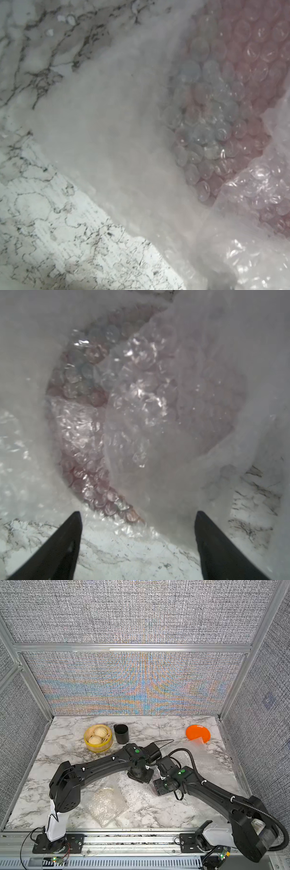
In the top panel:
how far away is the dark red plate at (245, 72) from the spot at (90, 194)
It's about 12.8cm.
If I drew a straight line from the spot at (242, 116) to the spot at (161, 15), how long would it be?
Straight line: 7.0cm.
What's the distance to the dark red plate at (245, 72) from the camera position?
I'd say 12.8cm.
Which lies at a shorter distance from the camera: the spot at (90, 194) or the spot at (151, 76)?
The spot at (151, 76) is nearer.
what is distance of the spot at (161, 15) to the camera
14.0cm or so.
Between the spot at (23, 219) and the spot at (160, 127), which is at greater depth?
The spot at (23, 219) is farther.
